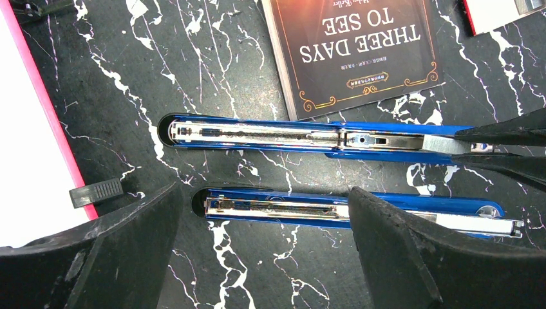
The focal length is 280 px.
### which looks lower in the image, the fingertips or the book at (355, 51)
The fingertips.

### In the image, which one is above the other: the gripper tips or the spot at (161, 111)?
The spot at (161, 111).

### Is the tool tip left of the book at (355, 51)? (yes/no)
Yes.

